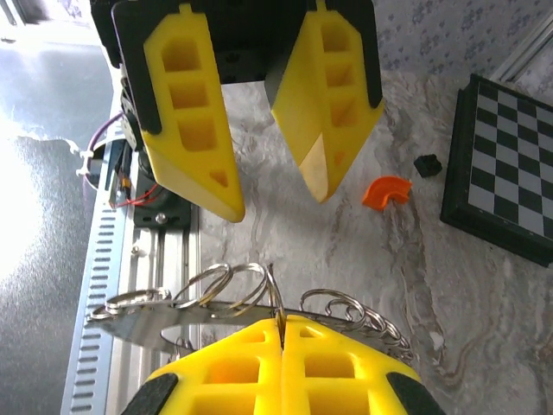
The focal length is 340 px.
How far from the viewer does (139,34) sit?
0.314 feet

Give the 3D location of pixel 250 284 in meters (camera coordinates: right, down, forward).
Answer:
(-0.034, 0.093, 0.415)

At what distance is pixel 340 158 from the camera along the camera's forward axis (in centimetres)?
11.7

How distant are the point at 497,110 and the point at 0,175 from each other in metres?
0.805

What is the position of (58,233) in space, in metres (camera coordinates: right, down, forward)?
(-0.264, 0.031, 0.403)

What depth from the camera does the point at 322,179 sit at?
12.1 centimetres

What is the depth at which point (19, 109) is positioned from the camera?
0.480m

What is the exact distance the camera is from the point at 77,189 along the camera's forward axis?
1.431 feet

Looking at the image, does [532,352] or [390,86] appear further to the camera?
[390,86]

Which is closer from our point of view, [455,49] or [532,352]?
[532,352]

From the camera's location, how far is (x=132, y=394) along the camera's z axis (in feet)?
1.104

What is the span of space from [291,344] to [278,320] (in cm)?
1.4

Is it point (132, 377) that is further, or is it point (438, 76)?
point (438, 76)

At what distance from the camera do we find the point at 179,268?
410 mm

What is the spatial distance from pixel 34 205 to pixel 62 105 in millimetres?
172

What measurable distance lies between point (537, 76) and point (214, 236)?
80.9 cm

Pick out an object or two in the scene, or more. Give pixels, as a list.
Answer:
- band [173,313]

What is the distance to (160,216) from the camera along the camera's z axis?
16.77 inches
